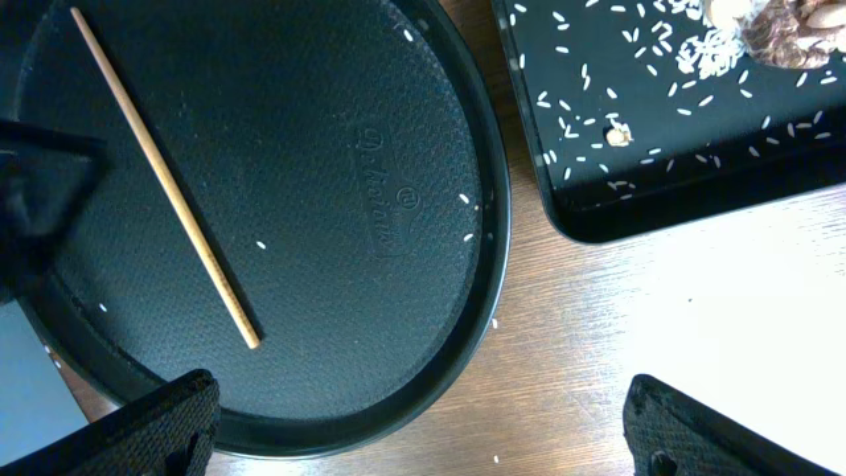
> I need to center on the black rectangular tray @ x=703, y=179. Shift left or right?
right
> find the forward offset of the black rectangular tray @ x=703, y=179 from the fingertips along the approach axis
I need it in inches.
6.1 in or so.
